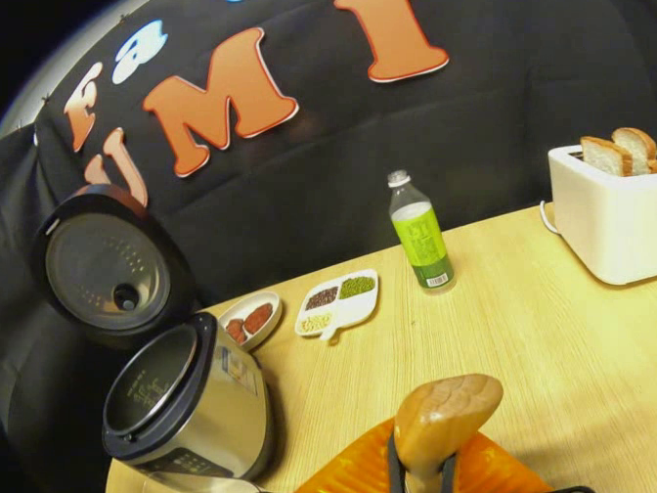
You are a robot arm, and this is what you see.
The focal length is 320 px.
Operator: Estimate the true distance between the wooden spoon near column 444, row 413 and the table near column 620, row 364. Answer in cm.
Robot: 26.8 cm
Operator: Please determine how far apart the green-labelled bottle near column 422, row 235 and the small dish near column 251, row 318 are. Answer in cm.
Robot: 43.4 cm
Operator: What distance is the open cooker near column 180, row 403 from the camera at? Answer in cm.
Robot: 24.4 cm
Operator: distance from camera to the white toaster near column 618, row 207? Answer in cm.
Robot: 21.6 cm
